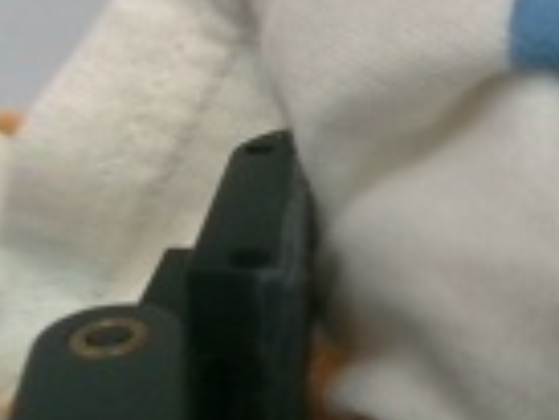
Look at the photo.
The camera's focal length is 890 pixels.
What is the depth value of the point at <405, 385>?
8.2 cm.
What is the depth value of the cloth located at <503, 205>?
7.9 cm.
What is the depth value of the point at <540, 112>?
8.0 cm.
